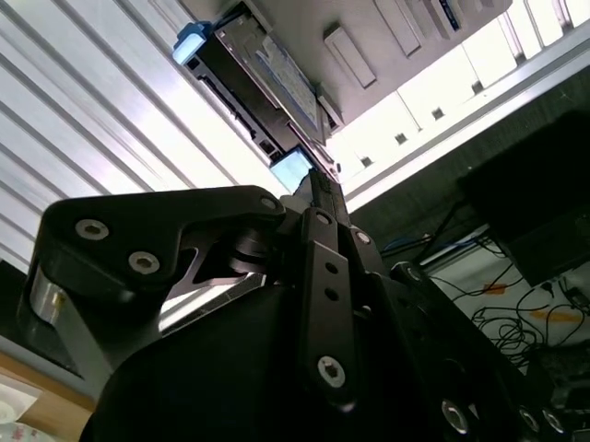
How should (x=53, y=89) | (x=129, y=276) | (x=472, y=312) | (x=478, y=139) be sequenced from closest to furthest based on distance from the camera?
(x=129, y=276) → (x=53, y=89) → (x=478, y=139) → (x=472, y=312)

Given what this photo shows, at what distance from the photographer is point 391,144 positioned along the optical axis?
35.9 centimetres

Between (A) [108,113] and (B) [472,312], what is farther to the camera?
(B) [472,312]

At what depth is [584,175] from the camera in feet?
3.204

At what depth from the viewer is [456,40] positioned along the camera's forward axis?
298 mm

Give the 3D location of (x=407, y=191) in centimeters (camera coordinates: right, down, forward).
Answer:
(41.3, -10.1, 132.0)

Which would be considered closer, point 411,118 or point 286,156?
point 286,156

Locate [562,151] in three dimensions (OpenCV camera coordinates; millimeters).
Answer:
(802, -201, 1077)

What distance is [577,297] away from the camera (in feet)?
4.611

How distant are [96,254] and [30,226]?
42.6cm

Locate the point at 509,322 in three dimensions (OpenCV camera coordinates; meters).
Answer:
(0.892, 0.431, 1.496)

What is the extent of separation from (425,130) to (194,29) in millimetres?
256

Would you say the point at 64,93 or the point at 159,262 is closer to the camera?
the point at 159,262

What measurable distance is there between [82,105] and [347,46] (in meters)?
0.247

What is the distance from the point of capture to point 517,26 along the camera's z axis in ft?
0.985

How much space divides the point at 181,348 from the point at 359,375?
1.31 inches

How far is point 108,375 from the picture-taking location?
0.065 m

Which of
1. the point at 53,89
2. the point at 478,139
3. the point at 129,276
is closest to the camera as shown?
the point at 129,276

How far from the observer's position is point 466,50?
0.311m

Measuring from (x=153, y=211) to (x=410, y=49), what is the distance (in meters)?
0.281

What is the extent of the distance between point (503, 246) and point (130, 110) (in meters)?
1.087

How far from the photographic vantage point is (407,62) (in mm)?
308

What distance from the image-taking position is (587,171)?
3.192 feet
